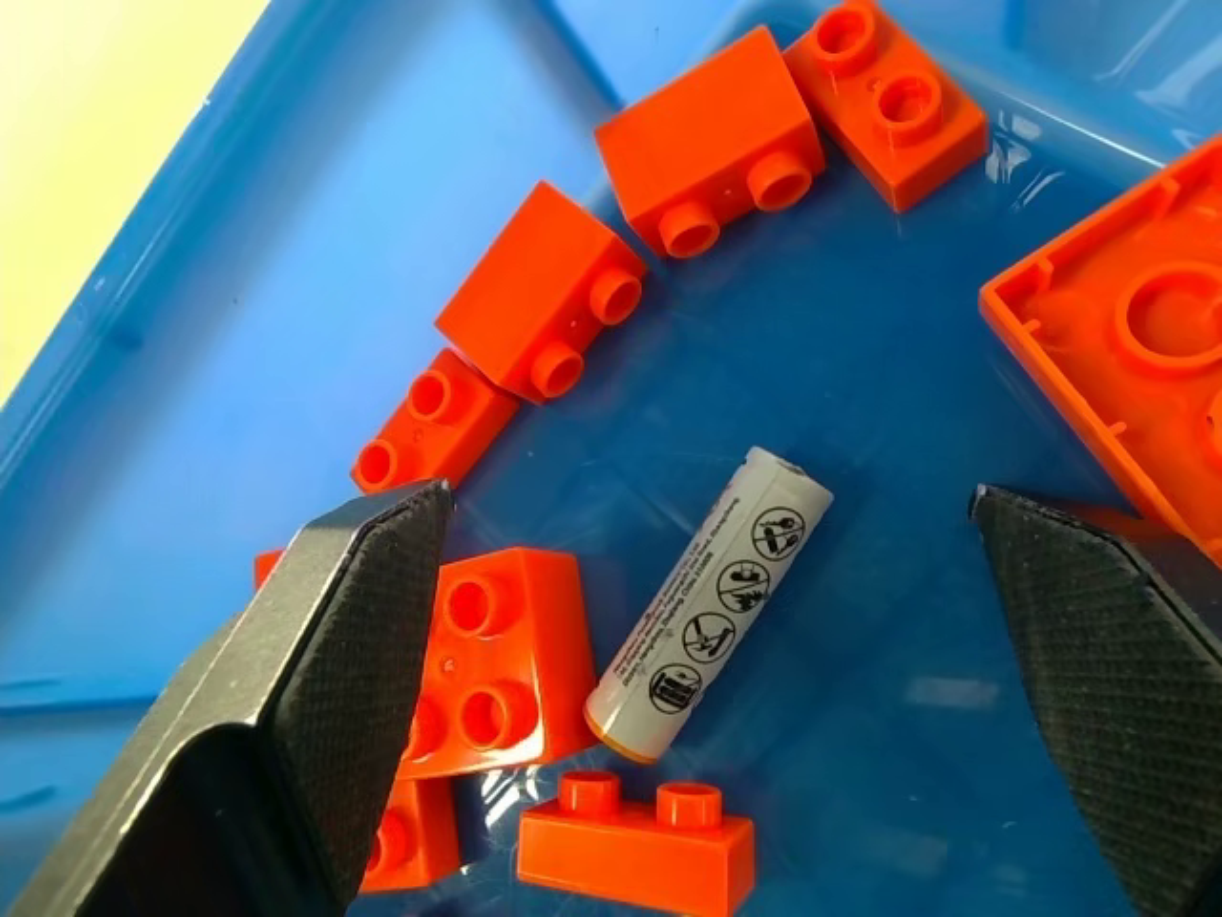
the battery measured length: 0.048 m.
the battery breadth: 0.013 m.
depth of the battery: 0.106 m.
